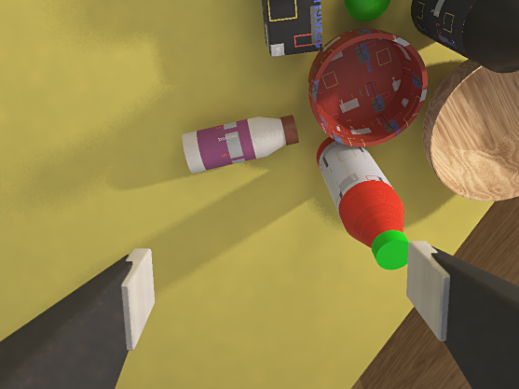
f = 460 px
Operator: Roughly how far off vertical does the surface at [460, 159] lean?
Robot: Roughly 49°
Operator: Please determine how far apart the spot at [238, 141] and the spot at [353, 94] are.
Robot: Roughly 13.3 centimeters
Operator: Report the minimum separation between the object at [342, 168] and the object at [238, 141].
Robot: Roughly 3.3 centimeters
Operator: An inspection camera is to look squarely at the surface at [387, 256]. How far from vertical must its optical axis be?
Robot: Roughly 0°
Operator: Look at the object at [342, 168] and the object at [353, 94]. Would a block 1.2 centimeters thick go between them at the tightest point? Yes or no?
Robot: No
